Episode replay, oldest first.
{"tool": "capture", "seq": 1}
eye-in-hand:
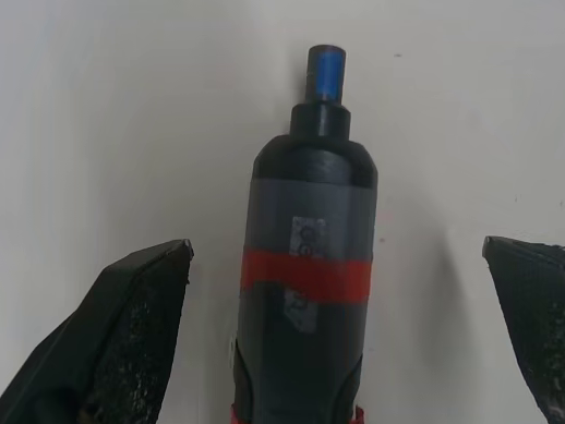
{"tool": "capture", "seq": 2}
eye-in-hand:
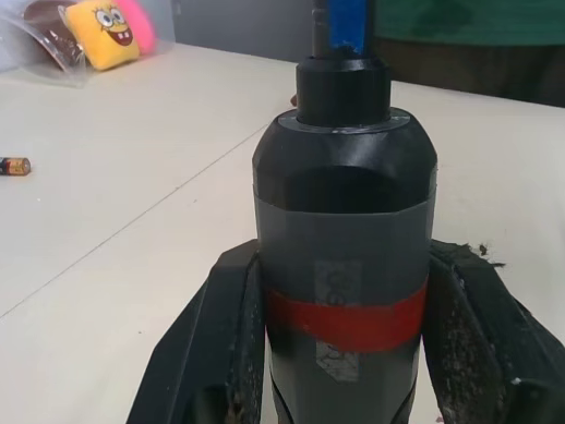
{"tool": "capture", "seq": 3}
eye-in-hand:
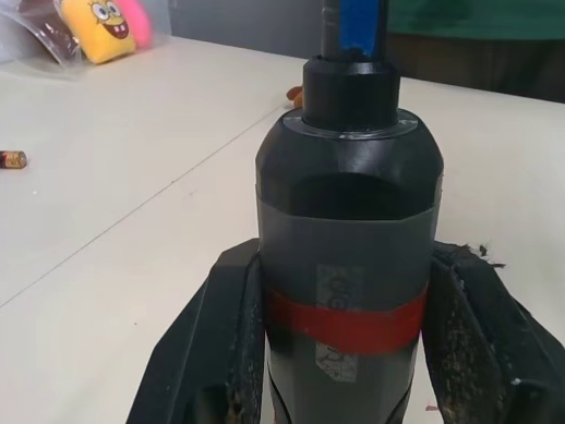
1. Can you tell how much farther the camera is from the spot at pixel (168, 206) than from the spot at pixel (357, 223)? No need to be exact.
About 29 cm.
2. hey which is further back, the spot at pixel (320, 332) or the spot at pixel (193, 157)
Probably the spot at pixel (193, 157).
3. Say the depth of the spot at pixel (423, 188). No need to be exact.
The spot at pixel (423, 188) sits about 7 cm away.
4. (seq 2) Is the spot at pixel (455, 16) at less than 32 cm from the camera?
Nope.
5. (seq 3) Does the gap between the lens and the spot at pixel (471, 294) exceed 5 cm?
Yep.
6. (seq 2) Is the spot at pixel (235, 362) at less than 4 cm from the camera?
Nope.
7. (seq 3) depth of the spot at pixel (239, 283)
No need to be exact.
Estimated at 7 cm.
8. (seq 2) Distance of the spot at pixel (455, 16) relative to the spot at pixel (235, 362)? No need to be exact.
About 68 cm, straight-line.
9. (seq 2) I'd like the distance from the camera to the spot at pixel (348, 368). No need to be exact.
Somewhere near 8 cm.
